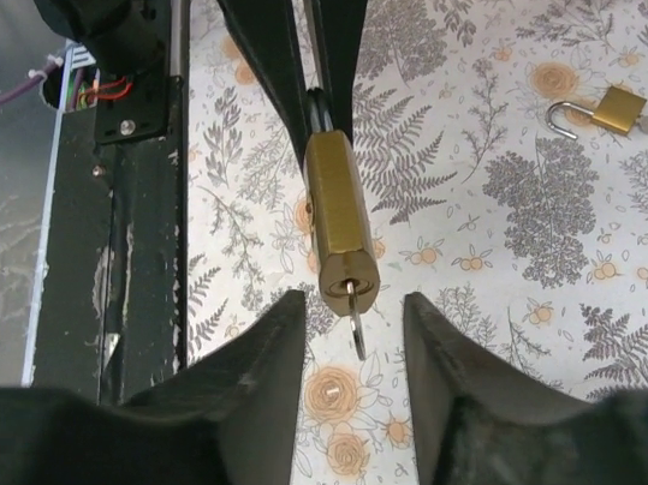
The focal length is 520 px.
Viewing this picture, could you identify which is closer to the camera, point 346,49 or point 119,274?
point 346,49

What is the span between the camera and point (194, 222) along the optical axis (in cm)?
45.5

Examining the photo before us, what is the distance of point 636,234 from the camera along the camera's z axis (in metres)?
0.38

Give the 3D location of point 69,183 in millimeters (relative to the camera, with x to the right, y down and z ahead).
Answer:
(-234, -55, 493)

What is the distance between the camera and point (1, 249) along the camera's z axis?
47.9 cm

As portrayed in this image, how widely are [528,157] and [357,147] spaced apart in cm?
14.4

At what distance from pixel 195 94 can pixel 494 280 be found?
1.091 feet

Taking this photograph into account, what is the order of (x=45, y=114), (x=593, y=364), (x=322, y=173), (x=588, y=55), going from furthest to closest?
(x=45, y=114) > (x=588, y=55) > (x=593, y=364) > (x=322, y=173)

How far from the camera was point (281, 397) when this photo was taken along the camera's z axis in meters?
0.11

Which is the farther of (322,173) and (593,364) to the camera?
(593,364)

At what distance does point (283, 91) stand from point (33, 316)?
1.242 feet

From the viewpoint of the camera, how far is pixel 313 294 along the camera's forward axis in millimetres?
407

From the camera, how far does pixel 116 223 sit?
0.47 m

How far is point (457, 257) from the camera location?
0.40 m

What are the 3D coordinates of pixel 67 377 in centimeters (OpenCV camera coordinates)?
(-19.8, 10.5, 41.5)

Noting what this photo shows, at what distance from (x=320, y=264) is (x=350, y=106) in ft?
0.20

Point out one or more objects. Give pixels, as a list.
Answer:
- key (356, 321)

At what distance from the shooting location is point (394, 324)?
0.39 meters
